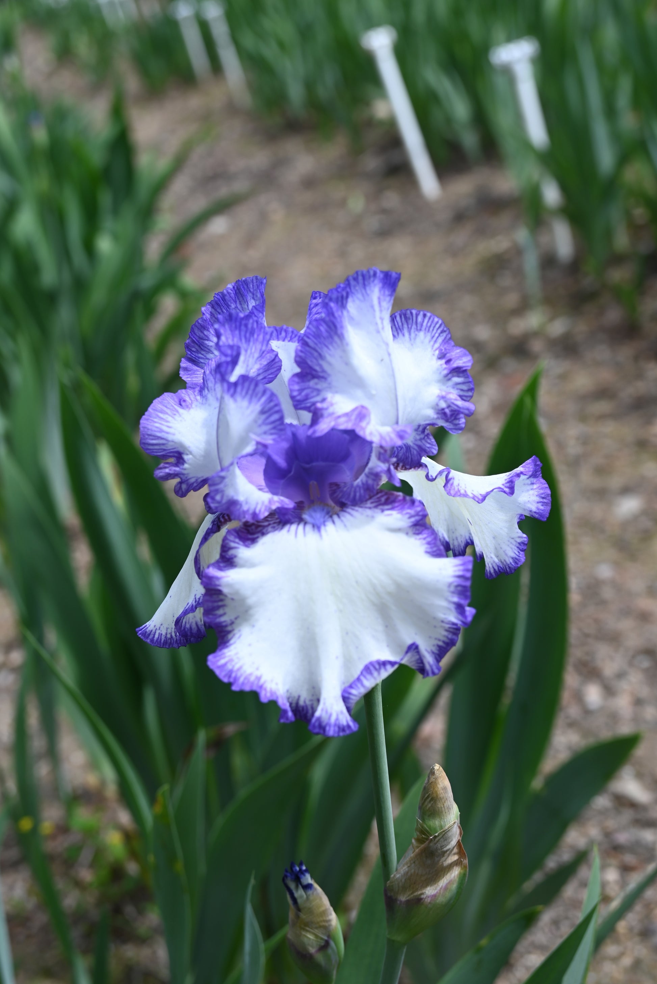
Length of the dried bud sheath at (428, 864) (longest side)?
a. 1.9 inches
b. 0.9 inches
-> a. 1.9 inches
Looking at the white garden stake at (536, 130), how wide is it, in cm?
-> 2.5 centimeters
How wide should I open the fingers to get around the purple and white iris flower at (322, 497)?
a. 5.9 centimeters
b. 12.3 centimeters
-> b. 12.3 centimeters
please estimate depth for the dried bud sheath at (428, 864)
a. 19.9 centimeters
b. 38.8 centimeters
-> b. 38.8 centimeters
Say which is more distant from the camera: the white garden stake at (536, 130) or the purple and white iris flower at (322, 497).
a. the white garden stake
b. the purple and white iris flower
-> a. the white garden stake
